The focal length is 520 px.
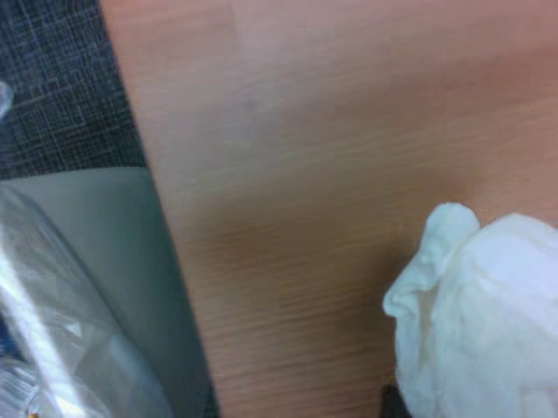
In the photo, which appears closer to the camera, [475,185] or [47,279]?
[475,185]

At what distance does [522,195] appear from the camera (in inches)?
6.00

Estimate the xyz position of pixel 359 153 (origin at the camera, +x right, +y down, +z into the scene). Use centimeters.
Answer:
(2.1, -1.7, 15.1)

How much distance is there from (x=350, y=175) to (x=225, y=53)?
4.9 centimetres

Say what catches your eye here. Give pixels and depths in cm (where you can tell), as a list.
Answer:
- tissue (484, 321)
- trash bin (105, 261): 37.0 cm

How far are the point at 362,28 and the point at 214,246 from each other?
7.6cm

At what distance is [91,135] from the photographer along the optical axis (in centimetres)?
64.0

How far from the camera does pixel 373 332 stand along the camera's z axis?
0.16m

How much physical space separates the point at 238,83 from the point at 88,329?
0.18 m

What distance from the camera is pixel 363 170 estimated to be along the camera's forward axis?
5.99 inches

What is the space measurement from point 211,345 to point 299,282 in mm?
35

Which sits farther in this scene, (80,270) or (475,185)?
(80,270)

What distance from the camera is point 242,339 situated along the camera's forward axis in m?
0.17

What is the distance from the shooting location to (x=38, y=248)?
272 mm

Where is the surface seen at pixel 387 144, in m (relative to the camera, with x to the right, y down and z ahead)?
(0.029, -0.019, 0.150)

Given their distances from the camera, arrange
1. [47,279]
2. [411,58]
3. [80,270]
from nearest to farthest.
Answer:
[411,58] < [47,279] < [80,270]

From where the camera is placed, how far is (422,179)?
15.2 cm

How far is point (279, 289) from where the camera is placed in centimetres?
16.2
